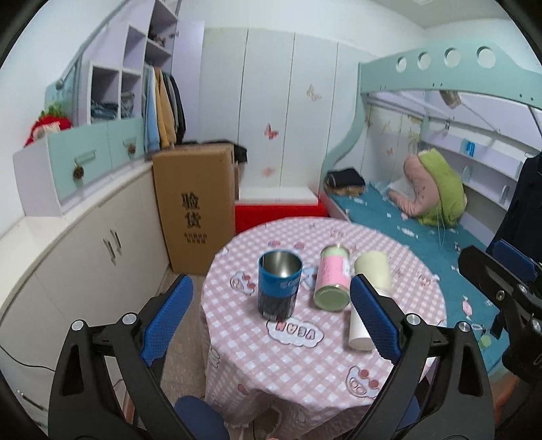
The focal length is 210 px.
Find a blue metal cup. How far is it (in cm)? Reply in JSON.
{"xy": [279, 268], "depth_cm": 31.6}
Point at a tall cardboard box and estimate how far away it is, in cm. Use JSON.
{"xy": [194, 180], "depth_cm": 106.2}
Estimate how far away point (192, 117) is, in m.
1.460
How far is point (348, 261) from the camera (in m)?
0.399
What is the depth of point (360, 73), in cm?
143.7
